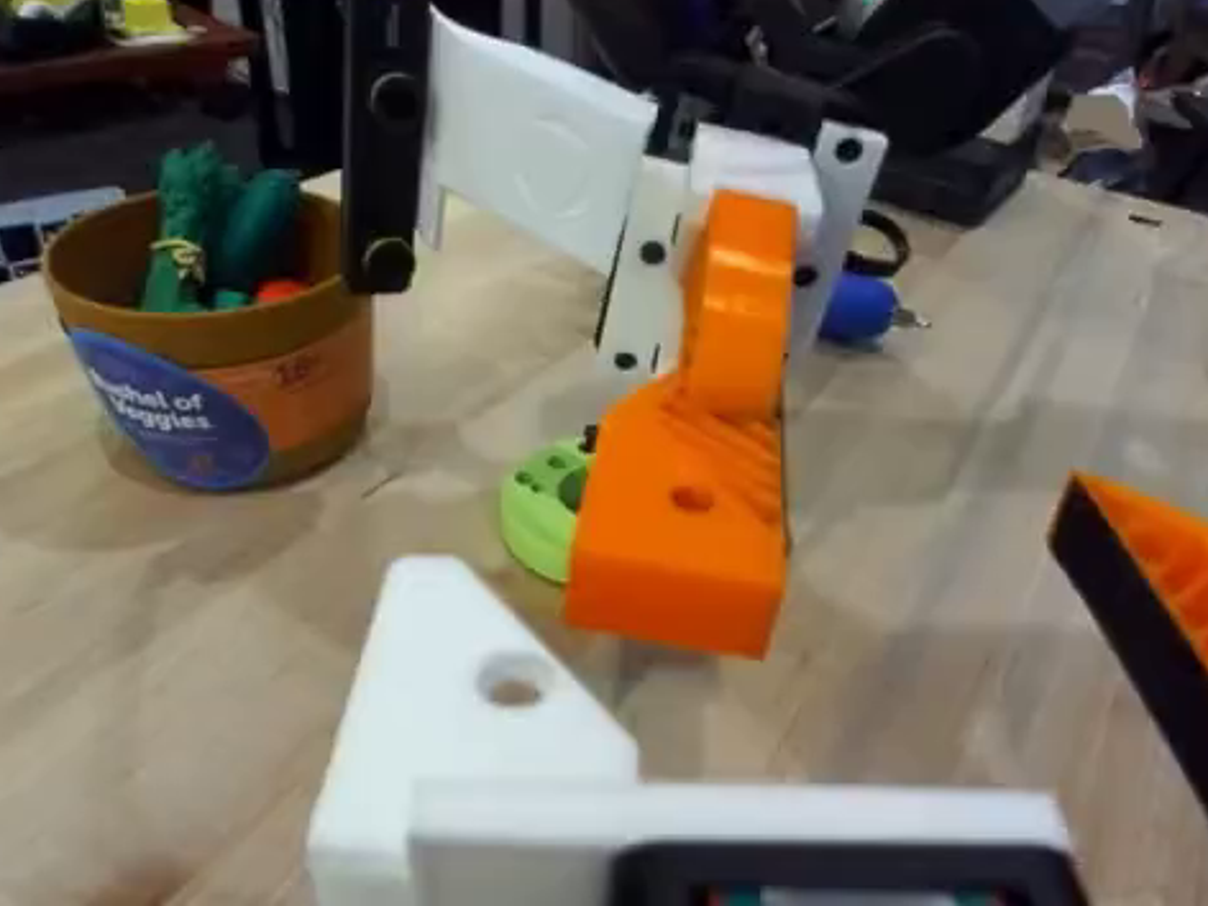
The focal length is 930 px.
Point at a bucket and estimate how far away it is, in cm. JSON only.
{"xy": [231, 390], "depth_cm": 38.8}
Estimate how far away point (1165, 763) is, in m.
0.350
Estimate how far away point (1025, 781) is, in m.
0.338
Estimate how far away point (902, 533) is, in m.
0.446
